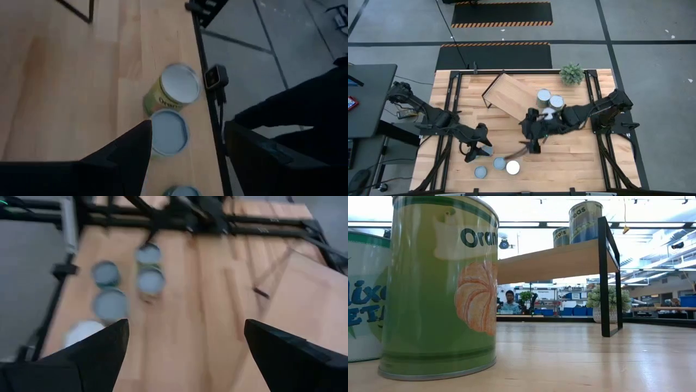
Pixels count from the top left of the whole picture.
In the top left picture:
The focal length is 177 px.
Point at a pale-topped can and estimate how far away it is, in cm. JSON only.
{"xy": [168, 131], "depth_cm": 25.0}
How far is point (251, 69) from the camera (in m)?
1.99
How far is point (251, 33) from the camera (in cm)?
230.8
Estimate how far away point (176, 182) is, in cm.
30.2
